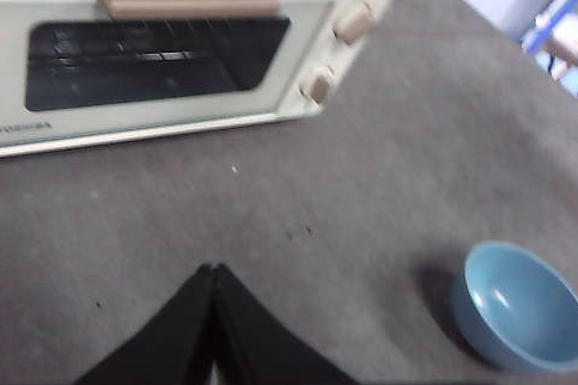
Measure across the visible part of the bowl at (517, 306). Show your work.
True size ~ 11.6 cm
Opposite edges: (518, 246), (518, 371)
Apparent size = 371 - 246 = 125 px
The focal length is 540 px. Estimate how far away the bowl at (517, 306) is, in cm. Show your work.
Depth = focal length * true size / apparent size = 540 * 11.6 / 125 = 50.1 cm
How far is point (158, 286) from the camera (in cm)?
43.8
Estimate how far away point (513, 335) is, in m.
0.495
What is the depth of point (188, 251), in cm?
46.7
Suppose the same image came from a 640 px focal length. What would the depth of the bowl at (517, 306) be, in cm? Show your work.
Depth = focal length * true size / apparent size = 640 * 11.6 / 125 = 59.4 cm
